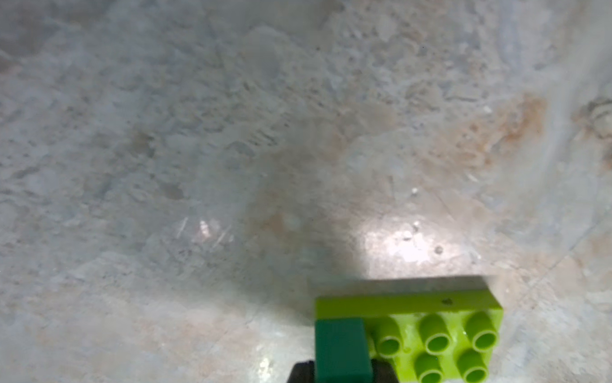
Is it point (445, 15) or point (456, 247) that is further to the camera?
point (456, 247)

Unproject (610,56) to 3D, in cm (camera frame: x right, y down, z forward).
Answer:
(7.8, -3.3, 7.0)

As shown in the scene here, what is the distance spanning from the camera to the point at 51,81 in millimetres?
80

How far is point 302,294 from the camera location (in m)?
0.101

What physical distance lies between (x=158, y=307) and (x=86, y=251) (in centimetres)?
2.6

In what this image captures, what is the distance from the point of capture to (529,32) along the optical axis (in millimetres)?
69

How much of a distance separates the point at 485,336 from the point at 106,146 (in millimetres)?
126

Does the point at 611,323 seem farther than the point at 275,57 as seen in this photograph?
Yes

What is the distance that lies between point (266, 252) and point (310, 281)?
1.7cm

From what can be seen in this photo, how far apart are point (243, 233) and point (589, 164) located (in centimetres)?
10.5

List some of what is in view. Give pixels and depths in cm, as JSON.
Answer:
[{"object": "tiny dark-green brick", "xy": [342, 347], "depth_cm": 8.3}, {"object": "lime-green brick", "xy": [437, 335], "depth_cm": 8.9}]

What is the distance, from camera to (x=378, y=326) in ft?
0.307

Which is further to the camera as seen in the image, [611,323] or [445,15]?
[611,323]

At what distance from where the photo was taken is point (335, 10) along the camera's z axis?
0.232ft

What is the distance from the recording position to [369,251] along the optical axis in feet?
0.309

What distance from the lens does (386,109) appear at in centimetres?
7.8

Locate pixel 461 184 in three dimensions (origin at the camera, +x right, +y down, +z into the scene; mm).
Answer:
(46, -2, 85)

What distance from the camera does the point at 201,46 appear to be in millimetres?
75
